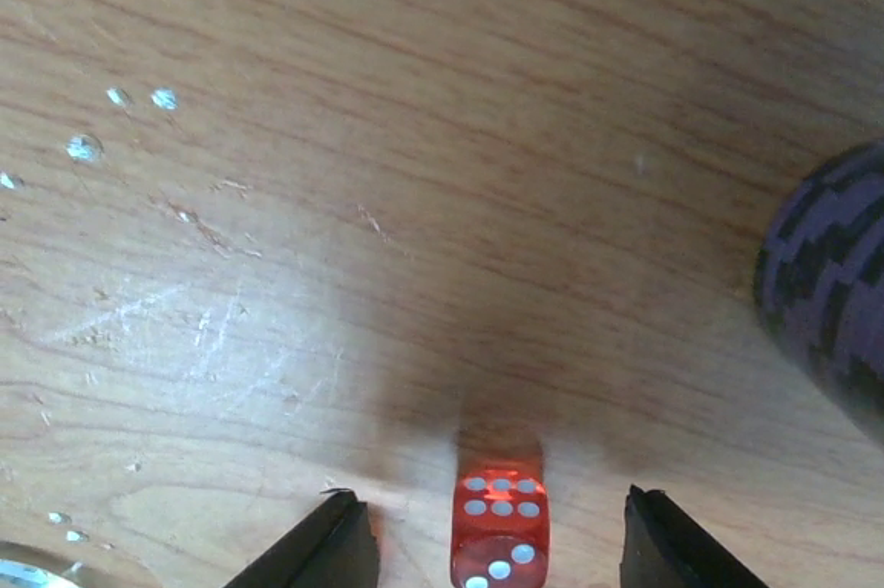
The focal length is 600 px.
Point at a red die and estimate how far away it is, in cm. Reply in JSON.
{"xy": [498, 548], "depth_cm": 9.3}
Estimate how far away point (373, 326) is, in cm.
9.7
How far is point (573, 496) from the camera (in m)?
0.109
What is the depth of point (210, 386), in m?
0.100
